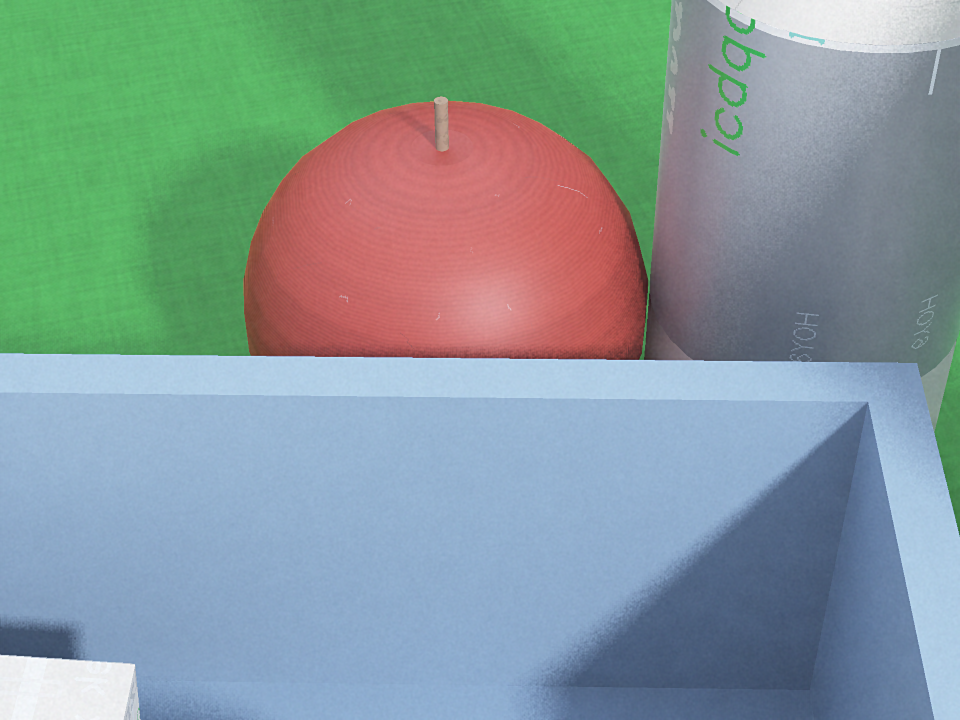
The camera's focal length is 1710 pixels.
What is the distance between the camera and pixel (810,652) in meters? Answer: Around 0.302 m.
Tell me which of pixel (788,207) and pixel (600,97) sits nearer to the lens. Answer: Pixel (788,207).
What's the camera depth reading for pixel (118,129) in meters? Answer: Around 0.446 m.
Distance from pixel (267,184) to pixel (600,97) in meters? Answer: Around 0.093 m.
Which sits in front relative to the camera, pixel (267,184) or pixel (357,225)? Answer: Pixel (357,225).
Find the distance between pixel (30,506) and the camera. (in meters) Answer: Around 0.281 m.
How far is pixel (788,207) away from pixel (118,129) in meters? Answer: Around 0.220 m.
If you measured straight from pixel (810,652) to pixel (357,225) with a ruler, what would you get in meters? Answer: Around 0.110 m.
